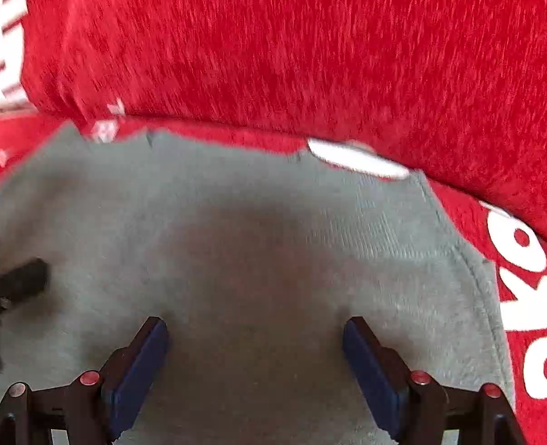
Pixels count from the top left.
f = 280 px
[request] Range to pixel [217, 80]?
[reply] Around 0.199 meters
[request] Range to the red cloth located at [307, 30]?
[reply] Around 0.153 meters
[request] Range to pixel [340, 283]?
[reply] Around 0.149 meters
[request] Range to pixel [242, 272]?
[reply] Around 0.148 meters
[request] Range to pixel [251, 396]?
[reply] Around 0.105 meters
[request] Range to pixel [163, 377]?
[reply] Around 0.105 meters
